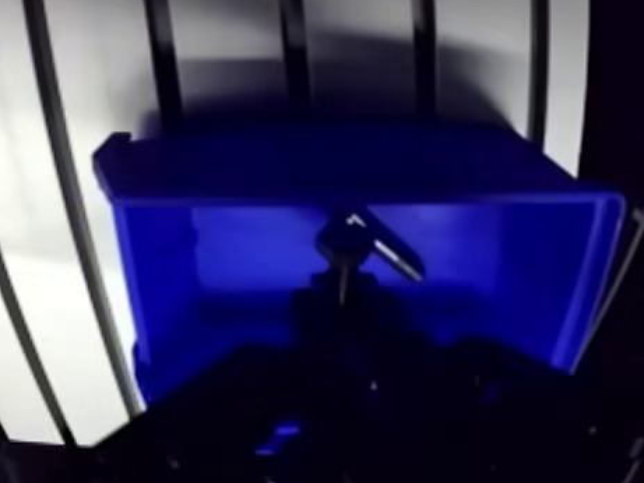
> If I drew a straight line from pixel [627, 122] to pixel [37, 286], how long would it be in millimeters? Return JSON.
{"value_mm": 1367}
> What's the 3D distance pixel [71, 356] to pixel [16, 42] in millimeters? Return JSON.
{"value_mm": 161}
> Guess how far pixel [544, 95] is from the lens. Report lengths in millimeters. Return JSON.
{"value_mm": 209}
